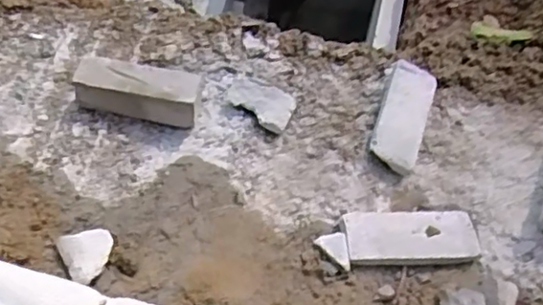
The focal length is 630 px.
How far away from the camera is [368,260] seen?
33.77 inches

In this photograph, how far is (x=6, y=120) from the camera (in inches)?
37.31

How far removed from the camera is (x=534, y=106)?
1.116m

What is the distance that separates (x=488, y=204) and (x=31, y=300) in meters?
0.653

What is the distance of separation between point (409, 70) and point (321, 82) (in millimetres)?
139

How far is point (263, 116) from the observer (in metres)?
0.976

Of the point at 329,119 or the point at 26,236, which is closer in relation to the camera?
the point at 26,236

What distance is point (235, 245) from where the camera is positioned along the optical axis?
0.856 m

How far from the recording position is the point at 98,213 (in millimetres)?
871

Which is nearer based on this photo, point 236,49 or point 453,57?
point 236,49

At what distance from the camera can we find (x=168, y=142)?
948 millimetres

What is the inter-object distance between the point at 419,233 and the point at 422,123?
177 millimetres

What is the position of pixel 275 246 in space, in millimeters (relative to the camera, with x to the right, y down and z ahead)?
(5, 130, 863)

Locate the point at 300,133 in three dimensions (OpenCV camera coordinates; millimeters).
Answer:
(44, -29, 970)

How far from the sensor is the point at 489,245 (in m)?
0.889

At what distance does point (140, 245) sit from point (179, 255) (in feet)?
0.188

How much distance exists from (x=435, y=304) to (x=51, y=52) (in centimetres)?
71.2

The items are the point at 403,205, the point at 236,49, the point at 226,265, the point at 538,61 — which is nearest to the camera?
the point at 226,265

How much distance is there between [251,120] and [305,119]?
0.084m

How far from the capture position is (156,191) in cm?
89.6

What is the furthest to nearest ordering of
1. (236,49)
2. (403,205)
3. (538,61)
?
(538,61) → (236,49) → (403,205)

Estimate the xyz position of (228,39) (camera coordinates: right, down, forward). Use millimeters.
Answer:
(-73, -191, 1059)

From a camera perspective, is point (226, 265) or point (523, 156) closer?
point (226, 265)
